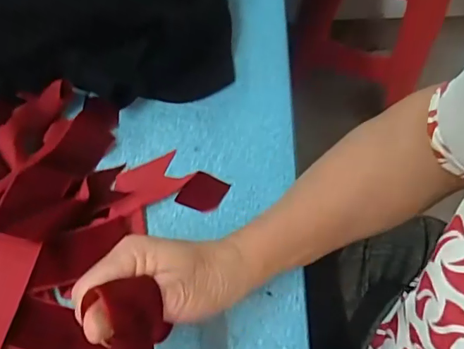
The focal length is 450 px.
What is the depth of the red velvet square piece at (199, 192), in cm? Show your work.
Edge pixels: (184, 184), (221, 202)
Real size ≈ 3.5 cm
Apparent size = sqrt((221 - 184)^2 + (202 - 184)^2) = 41 px
Distance = focal length * real size / apparent size = 450 * 3.5 / 41 = 38.4 cm
